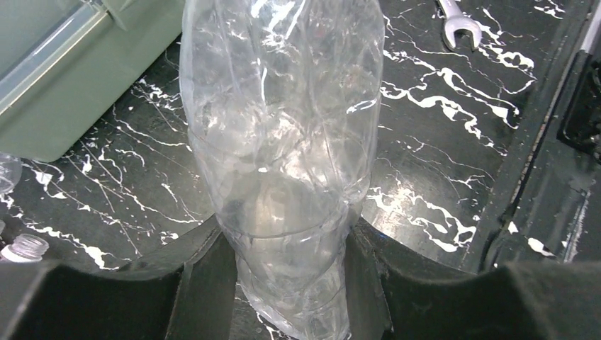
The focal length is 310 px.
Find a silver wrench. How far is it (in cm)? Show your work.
Location: (458, 23)
Endpoints: (444, 26), (475, 21)
Span in the image = sqrt((475 - 444)^2 + (26 - 21)^2) = 31 px
Actual span: about 4.2 cm
Depth = focal length * actual span / span in the image = 310 * 4.2 / 31 = 42.0 cm
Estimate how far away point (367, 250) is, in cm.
8.8
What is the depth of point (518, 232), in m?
0.335
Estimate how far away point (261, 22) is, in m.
0.070
